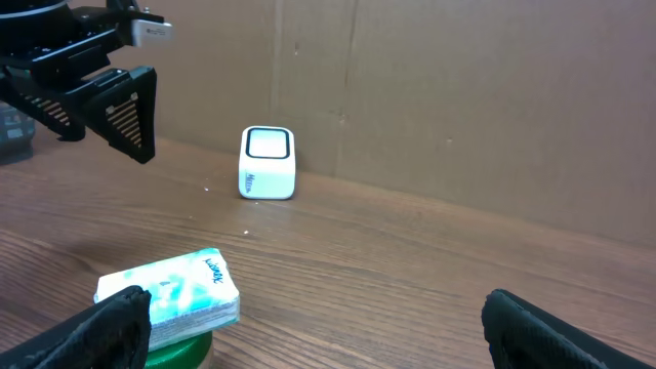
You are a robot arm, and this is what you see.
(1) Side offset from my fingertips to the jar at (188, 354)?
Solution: 0.078 m to the left, more or less.
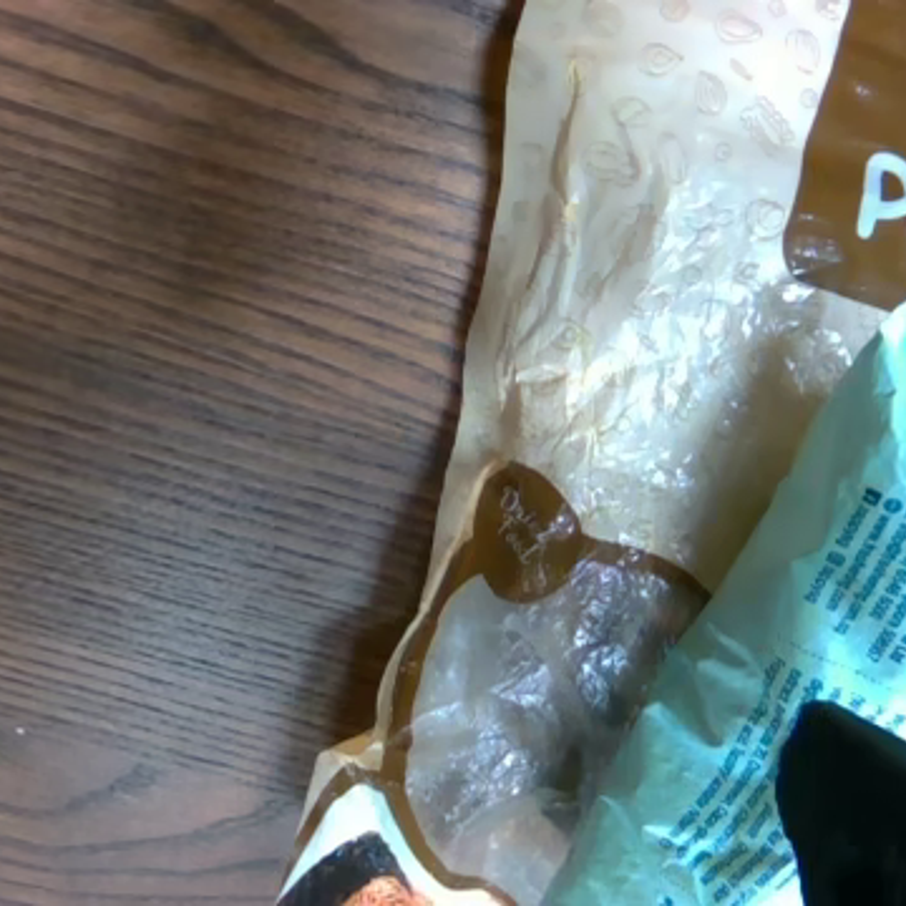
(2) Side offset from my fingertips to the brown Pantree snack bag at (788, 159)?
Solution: 0.060 m to the right, more or less.
